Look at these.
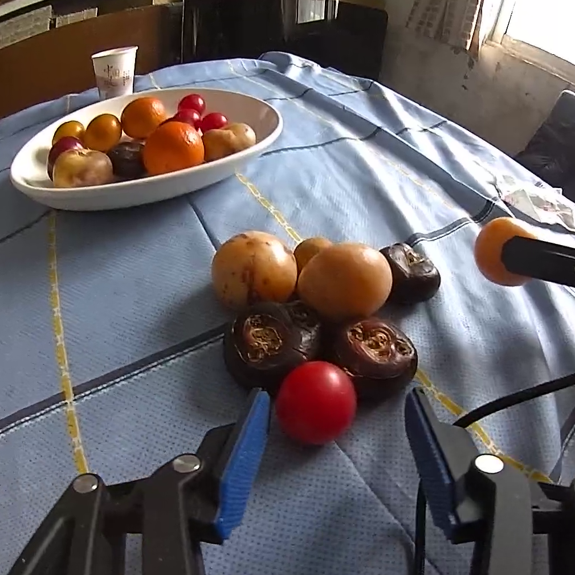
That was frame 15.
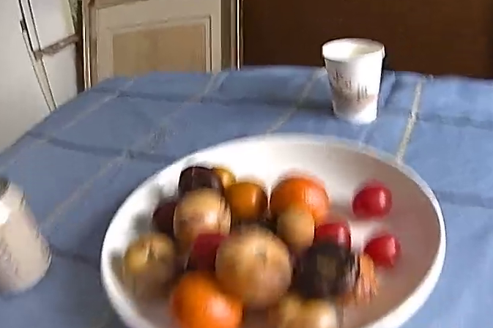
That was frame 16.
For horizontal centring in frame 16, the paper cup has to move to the left.
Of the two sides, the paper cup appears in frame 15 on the left.
